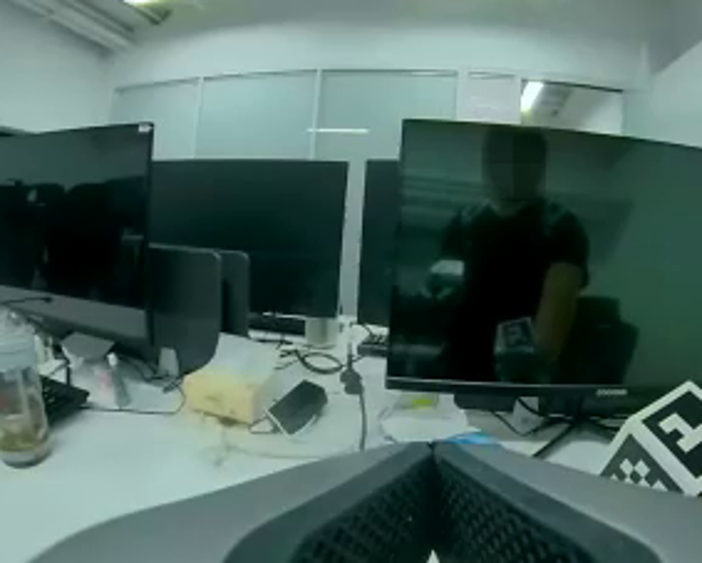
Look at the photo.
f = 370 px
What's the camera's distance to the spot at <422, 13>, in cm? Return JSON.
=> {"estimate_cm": 294.0}
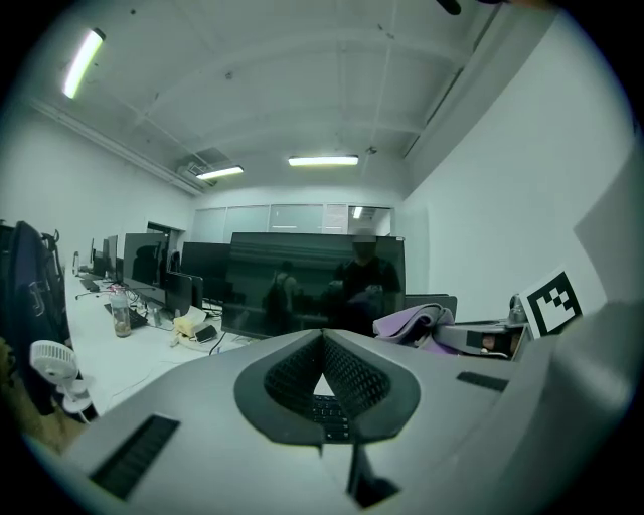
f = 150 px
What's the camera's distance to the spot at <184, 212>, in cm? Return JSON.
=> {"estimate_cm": 349.8}
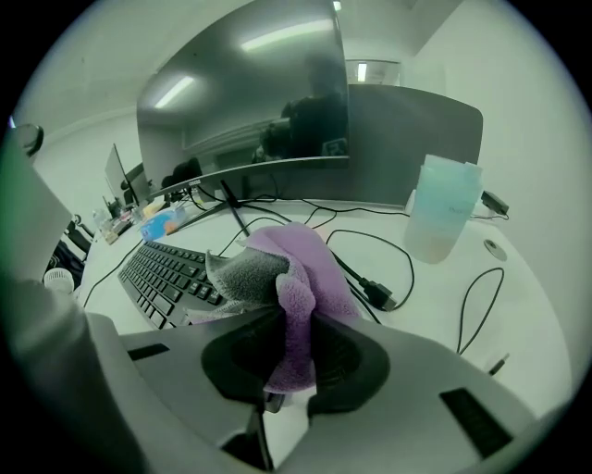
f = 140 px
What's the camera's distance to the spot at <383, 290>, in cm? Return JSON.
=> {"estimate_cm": 12.6}
